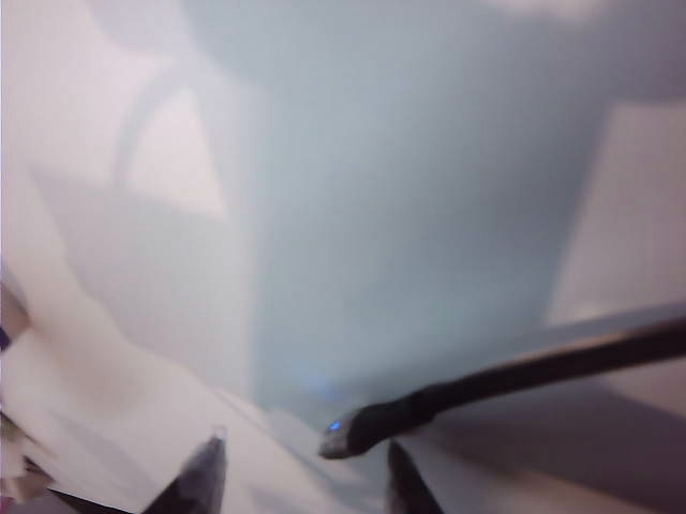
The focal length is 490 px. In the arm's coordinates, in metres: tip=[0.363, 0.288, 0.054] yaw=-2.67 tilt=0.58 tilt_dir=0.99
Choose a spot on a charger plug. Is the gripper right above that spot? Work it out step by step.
Charger plug: at (358, 427)
Where the gripper would land: (353, 369)
Gap right in the picture ≈ 0.006 m
Gap up in the picture ≈ -0.009 m
Picture right, in the arm's axes = (cos(yaw), sin(yaw)) = (cos(-2.67), sin(-2.67)) = (-0.891, -0.454)
Picture up, in the arm's axes = (-sin(yaw), cos(yaw)) = (0.454, -0.891)
Move = gap right × picture right + gap up × picture up = 0.006 × (-0.891, -0.454) + (-0.009) × (0.454, -0.891) = (-0.009, 0.005) m
New position = tip + move = (0.363, 0.288) + (-0.009, 0.005) = (0.354, 0.293) m
Length of the move = √((-0.009)² + 0.005²) = 0.010 m
Lined up (within 0.02 m)? 0.010 < 0.02, so yes
